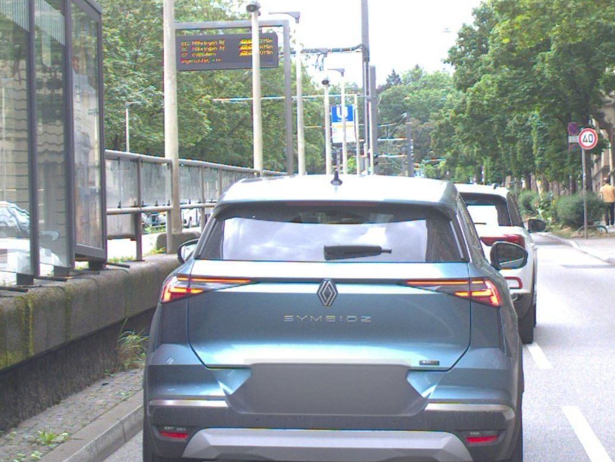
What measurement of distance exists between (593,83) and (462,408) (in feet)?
177

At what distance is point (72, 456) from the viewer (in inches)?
413

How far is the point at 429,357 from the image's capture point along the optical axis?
28.3 feet

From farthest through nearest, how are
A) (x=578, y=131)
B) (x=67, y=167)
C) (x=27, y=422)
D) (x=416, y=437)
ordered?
(x=578, y=131)
(x=67, y=167)
(x=27, y=422)
(x=416, y=437)

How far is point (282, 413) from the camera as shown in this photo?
8689mm

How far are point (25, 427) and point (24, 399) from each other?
0.52 feet

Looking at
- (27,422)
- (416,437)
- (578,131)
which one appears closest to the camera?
(416,437)

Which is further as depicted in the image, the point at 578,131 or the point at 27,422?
the point at 578,131

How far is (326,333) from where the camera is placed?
28.2 feet

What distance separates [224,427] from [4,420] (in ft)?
8.34

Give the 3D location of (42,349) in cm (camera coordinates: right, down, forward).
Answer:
(-147, 65, 1146)

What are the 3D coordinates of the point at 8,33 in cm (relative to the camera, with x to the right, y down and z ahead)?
(-169, -111, 1161)

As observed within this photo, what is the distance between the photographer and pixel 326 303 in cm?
847

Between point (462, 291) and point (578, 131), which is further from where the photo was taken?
point (578, 131)

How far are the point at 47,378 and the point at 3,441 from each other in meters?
1.14

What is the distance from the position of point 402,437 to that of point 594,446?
148 inches

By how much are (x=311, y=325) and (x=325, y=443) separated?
49 cm

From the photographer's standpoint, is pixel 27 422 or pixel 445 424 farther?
pixel 27 422

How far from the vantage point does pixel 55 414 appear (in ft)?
39.4

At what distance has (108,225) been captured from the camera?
1478cm

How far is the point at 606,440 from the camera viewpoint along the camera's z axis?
40.9ft

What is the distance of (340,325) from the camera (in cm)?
855

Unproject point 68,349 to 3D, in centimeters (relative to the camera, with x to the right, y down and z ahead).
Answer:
(-142, 70, 1220)
